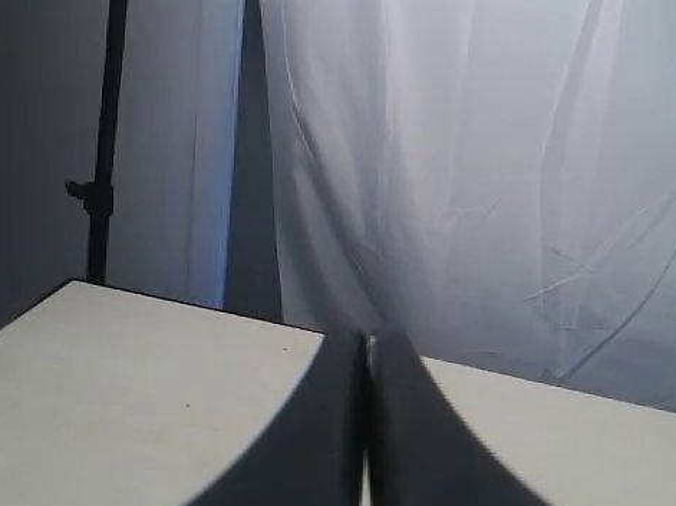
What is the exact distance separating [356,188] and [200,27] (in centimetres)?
29.9

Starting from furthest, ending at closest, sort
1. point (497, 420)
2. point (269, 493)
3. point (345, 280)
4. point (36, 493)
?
1. point (345, 280)
2. point (497, 420)
3. point (36, 493)
4. point (269, 493)

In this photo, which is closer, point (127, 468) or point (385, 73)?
point (127, 468)

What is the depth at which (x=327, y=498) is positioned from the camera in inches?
2.79

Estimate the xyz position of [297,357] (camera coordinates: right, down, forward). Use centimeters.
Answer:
(-3.8, 9.9, 68.9)

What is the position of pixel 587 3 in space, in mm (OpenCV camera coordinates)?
(248, -247, 678)

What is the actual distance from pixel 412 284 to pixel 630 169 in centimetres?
28.1

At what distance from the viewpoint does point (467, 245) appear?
0.810 m

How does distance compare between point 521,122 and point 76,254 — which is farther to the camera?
point 76,254

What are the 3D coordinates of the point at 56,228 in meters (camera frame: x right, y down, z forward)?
(-0.402, -0.037, 1.034)

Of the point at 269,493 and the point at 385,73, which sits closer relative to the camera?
the point at 269,493

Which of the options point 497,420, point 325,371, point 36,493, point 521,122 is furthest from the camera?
point 521,122

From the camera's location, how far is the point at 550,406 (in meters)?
0.666

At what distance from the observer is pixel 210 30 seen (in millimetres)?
898

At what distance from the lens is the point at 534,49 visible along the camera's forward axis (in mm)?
709

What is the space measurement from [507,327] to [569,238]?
0.131 m

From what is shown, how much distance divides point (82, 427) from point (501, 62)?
1.703 ft

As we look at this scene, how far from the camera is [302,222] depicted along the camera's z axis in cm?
93.0

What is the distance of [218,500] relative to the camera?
0.071 metres

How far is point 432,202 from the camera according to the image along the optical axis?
31.63 inches

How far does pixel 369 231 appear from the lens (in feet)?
2.825

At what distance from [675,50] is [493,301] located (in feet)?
1.091

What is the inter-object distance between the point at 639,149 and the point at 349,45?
1.081 feet
